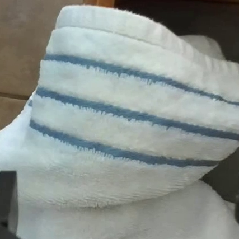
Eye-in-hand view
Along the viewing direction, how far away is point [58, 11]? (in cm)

96.4 cm.

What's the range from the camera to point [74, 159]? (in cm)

24.8 cm.

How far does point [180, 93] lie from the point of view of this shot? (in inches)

10.3 in.

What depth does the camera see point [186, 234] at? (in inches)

12.8 in.

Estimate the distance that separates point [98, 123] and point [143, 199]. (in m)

0.076 m.

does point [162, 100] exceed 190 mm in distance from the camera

Yes.

